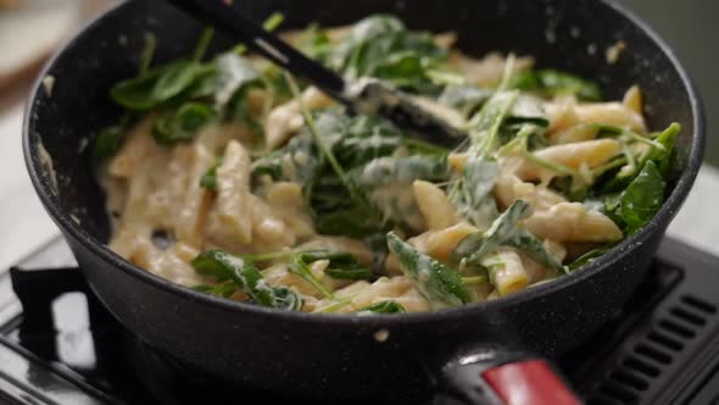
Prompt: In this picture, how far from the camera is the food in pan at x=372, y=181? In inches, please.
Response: 23.1 in.

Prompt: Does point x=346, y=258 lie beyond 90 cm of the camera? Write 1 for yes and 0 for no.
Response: 0

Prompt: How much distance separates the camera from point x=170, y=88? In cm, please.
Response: 64.7 cm.

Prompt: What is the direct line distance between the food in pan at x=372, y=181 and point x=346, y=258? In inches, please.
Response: 1.3 in.

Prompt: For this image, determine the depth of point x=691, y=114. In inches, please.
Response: 22.3 in.

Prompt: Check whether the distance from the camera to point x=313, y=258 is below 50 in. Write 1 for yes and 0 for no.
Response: 1

